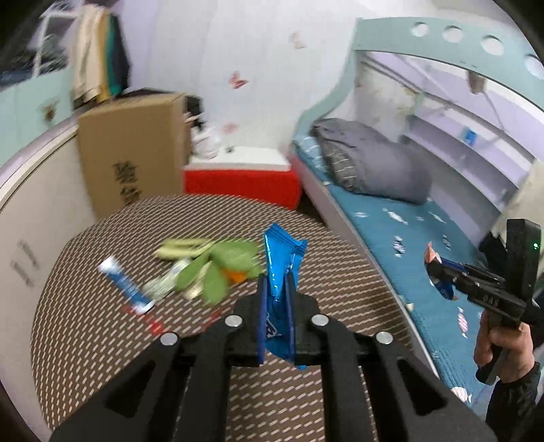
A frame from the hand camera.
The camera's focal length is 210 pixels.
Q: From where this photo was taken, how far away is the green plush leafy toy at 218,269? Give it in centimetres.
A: 26 cm
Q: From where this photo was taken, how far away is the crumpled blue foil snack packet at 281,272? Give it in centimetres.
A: 11 cm
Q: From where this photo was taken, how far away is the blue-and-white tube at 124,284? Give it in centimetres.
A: 21 cm
